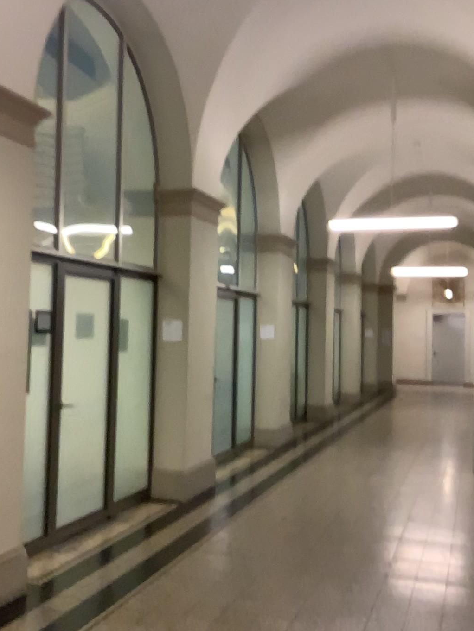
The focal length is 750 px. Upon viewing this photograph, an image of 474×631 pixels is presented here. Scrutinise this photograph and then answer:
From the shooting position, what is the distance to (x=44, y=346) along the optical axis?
16.0ft

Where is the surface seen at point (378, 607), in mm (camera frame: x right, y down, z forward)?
(819, 1693, 4404)

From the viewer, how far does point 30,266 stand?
474 cm

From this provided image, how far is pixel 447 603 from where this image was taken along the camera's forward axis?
174 inches

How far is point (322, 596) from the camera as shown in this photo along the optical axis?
4559 millimetres

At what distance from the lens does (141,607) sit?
4.23 m

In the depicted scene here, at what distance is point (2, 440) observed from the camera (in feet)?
14.6

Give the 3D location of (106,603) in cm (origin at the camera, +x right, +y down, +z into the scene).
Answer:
(-73, 162, 425)

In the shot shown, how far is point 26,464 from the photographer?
482 cm

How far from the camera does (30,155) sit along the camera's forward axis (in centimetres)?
475

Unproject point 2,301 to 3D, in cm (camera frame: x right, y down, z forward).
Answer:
(-139, -8, 441)

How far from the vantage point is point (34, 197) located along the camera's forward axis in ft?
15.7
